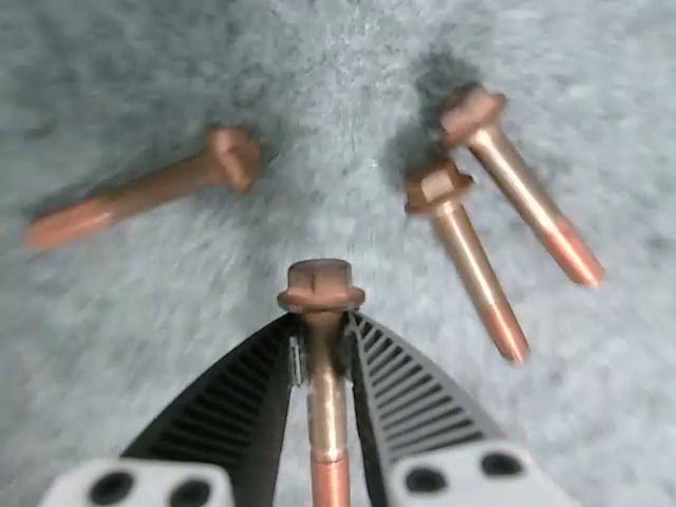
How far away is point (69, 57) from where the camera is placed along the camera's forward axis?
5.05 inches

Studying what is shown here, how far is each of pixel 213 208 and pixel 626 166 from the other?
12.4cm

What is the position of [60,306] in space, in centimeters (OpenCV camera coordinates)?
(-8.8, 1.7, 15.3)

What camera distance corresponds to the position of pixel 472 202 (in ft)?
0.476

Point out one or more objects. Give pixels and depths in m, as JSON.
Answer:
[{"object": "copper bolt", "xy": [320, 359], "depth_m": 0.117}]

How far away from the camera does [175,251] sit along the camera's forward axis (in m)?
0.148

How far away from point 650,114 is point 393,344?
10.4 cm

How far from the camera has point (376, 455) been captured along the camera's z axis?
78 millimetres

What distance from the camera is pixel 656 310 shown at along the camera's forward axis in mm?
159

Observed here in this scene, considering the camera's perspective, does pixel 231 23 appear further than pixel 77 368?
No

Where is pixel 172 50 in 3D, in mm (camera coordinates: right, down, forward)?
(-44, -54, 128)

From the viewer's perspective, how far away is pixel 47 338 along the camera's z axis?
0.156 m

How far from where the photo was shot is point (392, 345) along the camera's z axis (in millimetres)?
105

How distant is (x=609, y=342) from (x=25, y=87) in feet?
0.643

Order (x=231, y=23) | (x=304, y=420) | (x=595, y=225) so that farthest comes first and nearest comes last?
(x=304, y=420), (x=595, y=225), (x=231, y=23)

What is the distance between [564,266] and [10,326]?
177 mm

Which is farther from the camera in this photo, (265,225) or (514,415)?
(514,415)

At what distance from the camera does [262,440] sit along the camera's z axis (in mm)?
89
